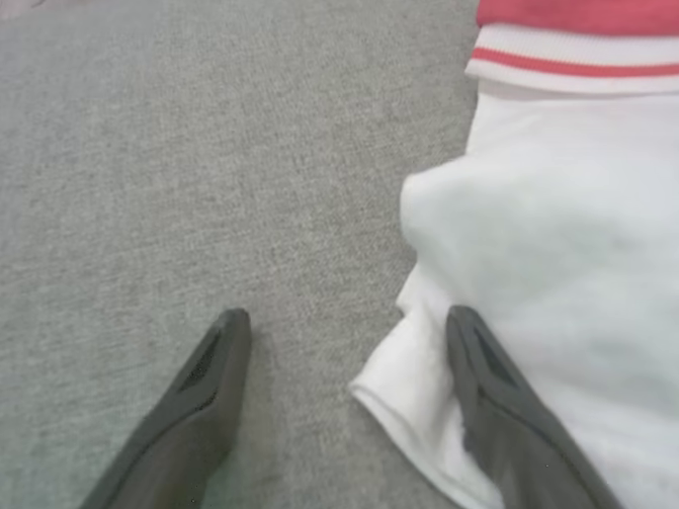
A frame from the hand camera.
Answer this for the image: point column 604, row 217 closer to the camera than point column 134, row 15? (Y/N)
Y.

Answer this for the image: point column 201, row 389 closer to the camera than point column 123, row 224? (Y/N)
Y.

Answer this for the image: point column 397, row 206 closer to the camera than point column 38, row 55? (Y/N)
Y.

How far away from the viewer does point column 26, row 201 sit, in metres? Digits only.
0.13

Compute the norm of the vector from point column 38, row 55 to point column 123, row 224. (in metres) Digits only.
0.11

